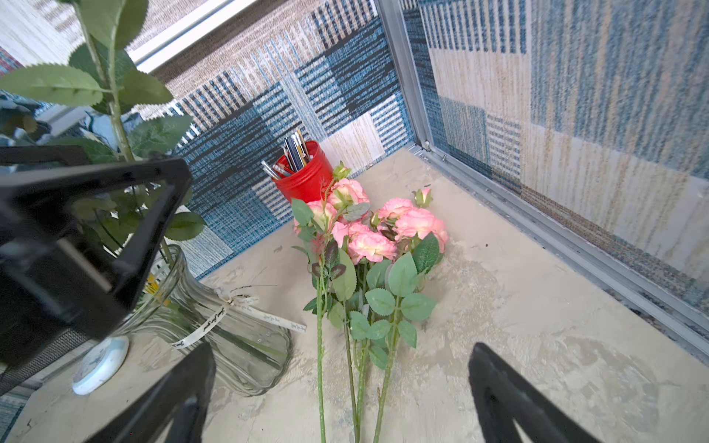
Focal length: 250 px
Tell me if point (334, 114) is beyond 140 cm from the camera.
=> nope
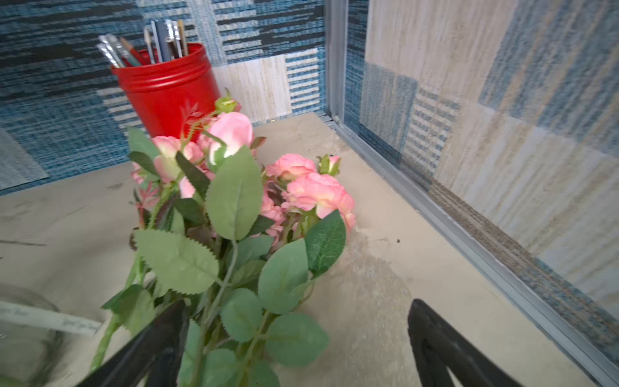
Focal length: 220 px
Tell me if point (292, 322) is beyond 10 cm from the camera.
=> yep
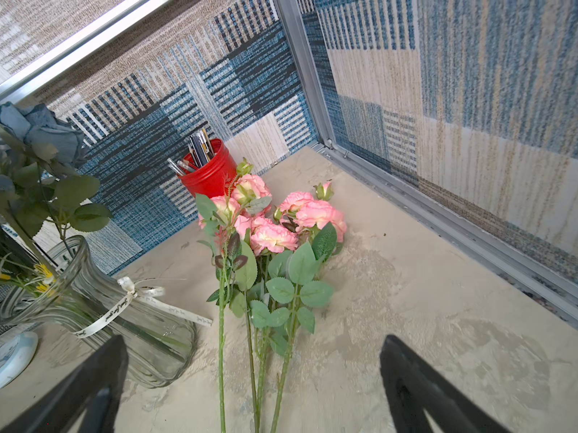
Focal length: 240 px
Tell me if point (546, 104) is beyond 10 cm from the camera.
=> yep
